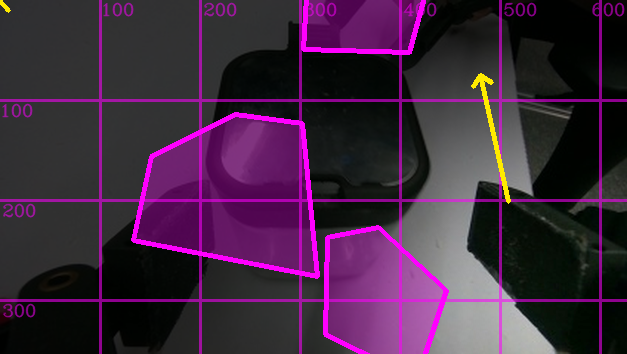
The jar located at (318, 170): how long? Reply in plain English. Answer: That's around 0.11 meters.
